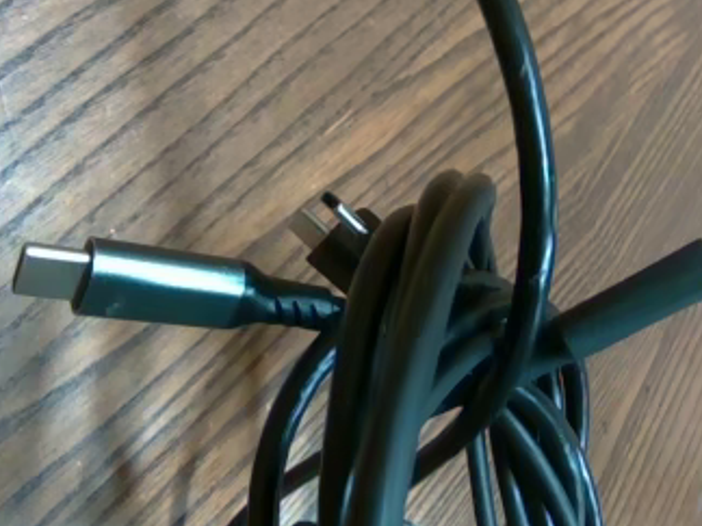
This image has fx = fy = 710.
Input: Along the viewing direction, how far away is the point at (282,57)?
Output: Close to 17.5 cm.
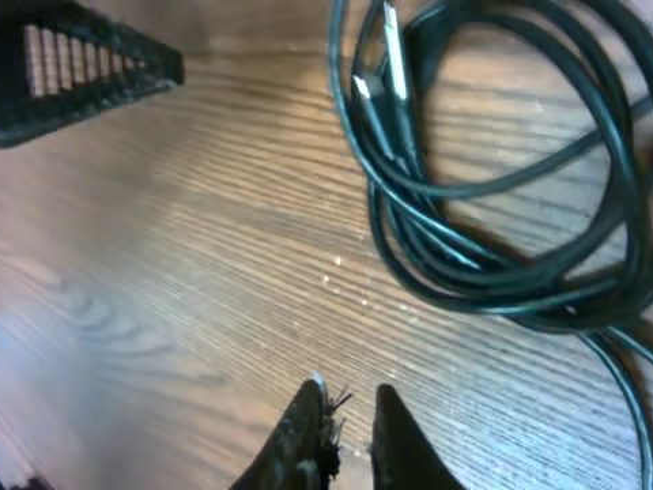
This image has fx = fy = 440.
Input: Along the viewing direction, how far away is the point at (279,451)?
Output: Close to 6.4 cm.
